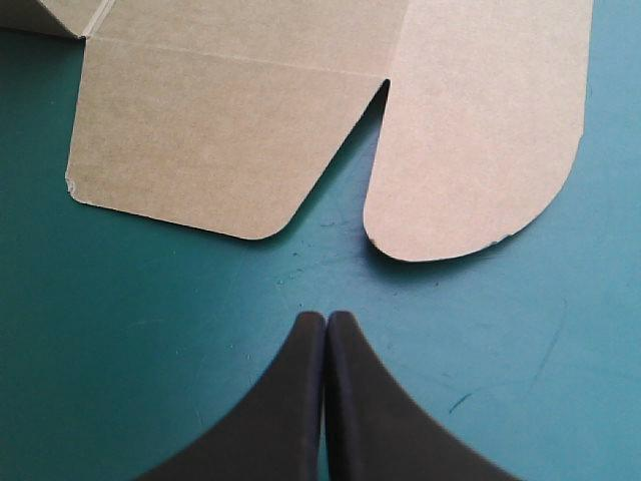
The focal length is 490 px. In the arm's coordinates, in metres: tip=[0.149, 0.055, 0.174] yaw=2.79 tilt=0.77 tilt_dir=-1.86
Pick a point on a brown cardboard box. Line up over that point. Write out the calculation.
Brown cardboard box: pixel (218, 105)
Where the gripper would land: (334, 383)
Gap right in the image: about -0.063 m
Gap up in the image: about 0.141 m
Image right, in the arm's axes = (cos(yaw), sin(yaw)) = (cos(2.79), sin(2.79)) = (-0.939, 0.344)
Image up, in the arm's axes = (-sin(yaw), cos(yaw)) = (-0.344, -0.939)
Move = gap right * image right + gap up * image up = -0.063 * (-0.939, 0.344) + 0.141 * (-0.344, -0.939) = (0.011, -0.154) m
Target = tip + move = (0.149, 0.055) + (0.011, -0.154) = (0.160, -0.099) m
Distance to move = sqrt(0.011^2 + (-0.154)^2) = 0.154 m
Already lined up (within 0.02 m)? 0.154 >= 0.02, so no
